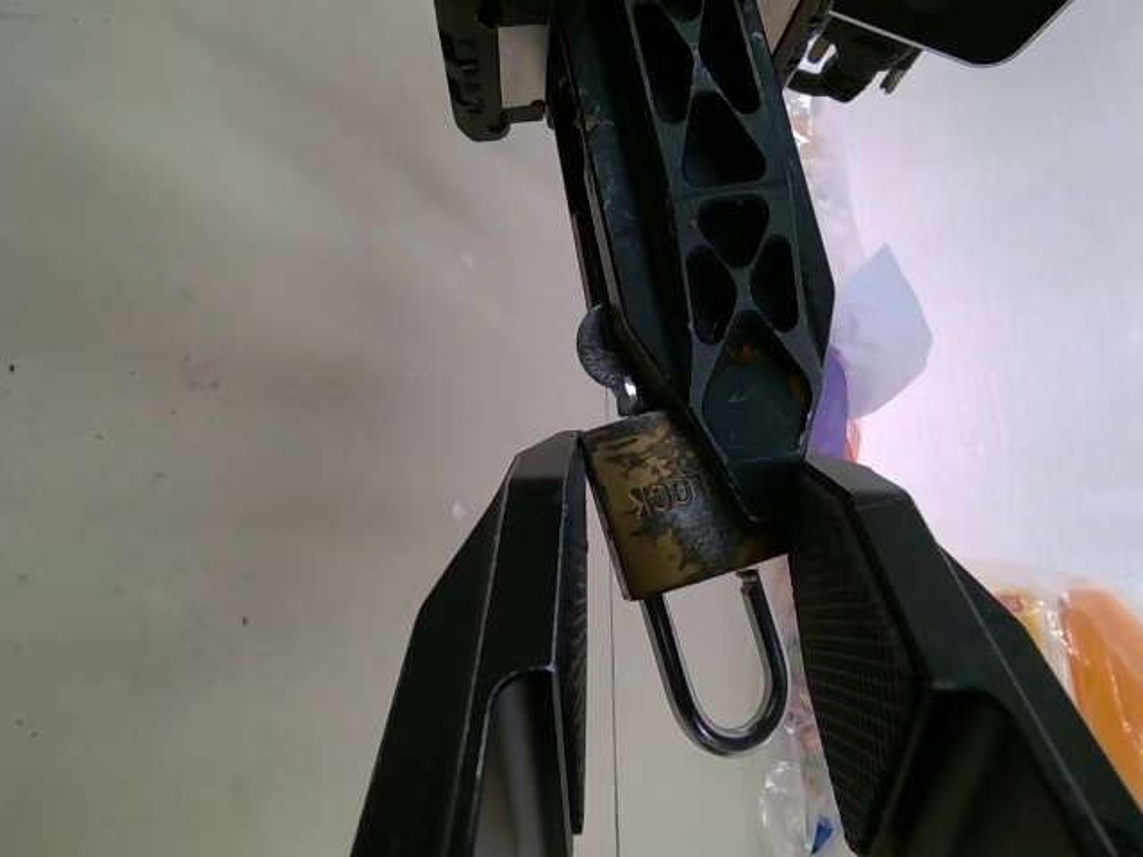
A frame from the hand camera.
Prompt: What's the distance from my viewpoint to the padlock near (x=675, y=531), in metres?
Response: 0.091 metres.

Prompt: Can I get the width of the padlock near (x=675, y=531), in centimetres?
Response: 1.9 centimetres.

